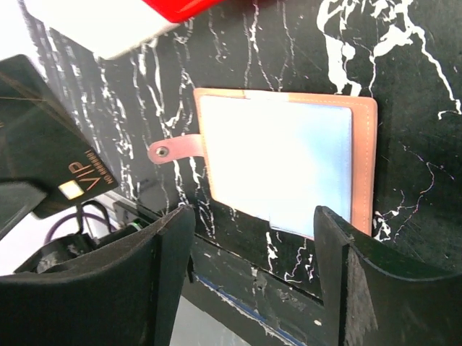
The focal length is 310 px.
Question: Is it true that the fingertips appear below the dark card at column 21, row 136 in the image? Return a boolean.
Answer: true

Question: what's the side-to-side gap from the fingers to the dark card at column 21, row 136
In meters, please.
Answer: 0.122 m to the left

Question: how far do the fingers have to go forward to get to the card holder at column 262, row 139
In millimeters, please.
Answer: about 80 mm

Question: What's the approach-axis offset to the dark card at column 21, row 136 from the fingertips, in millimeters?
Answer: about 41 mm

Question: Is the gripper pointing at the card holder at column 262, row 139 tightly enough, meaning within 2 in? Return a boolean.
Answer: true

